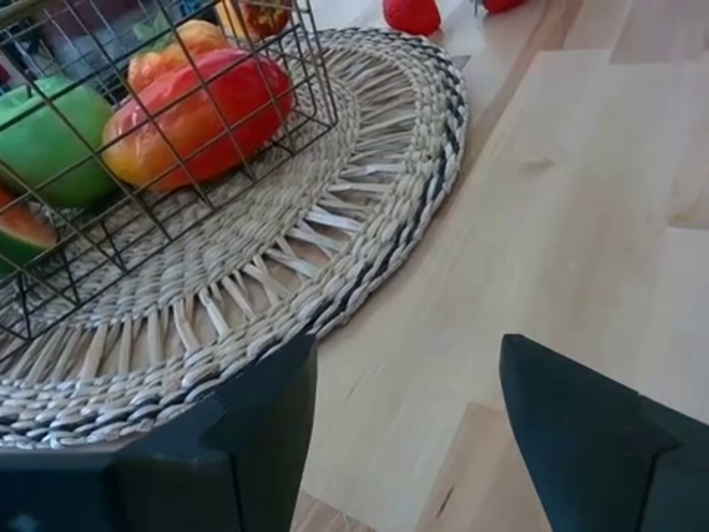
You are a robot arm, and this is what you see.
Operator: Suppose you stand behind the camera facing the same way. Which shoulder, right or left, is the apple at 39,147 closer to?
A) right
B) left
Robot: B) left
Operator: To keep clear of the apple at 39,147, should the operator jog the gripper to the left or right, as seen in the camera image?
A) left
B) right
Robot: B) right
